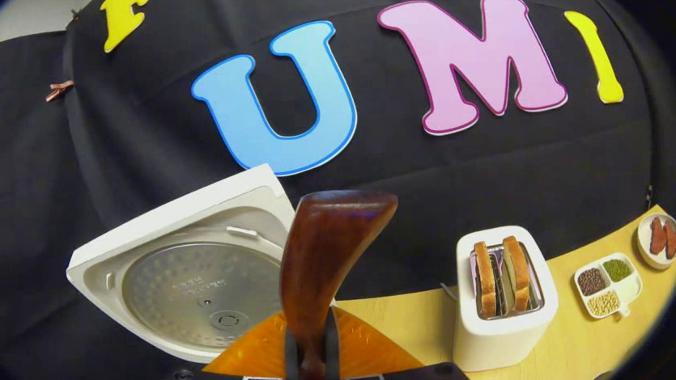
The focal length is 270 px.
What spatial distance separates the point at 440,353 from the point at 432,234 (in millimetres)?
294

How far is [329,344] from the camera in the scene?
0.091 meters

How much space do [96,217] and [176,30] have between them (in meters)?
0.719

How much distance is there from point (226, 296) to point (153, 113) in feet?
1.860

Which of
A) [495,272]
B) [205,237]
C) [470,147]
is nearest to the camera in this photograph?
[205,237]

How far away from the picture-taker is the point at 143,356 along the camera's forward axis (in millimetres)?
475

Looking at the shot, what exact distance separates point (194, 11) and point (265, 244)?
644 millimetres

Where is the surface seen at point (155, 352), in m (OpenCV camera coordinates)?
(-0.582, 0.627, 0.525)

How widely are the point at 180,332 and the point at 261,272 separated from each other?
153 mm

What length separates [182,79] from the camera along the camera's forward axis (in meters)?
0.472

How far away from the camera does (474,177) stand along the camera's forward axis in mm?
470

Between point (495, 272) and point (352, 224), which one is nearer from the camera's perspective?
point (352, 224)

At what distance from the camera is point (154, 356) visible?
1.672ft

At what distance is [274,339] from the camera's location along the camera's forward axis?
9.4 cm

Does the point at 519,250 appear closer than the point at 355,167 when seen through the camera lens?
Yes

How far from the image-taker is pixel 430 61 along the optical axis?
0.404 meters

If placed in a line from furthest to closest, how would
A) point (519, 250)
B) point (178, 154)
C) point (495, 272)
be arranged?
point (178, 154), point (495, 272), point (519, 250)

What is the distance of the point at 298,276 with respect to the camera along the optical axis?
0.081 metres

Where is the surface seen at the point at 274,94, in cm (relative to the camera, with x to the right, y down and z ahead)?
(-12.7, -22.5, 48.7)

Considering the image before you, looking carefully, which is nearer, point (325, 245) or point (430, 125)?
point (325, 245)

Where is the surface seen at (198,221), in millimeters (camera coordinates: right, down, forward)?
(-100, 26, 166)

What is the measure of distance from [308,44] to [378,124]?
0.225 meters

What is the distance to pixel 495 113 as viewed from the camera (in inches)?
16.39
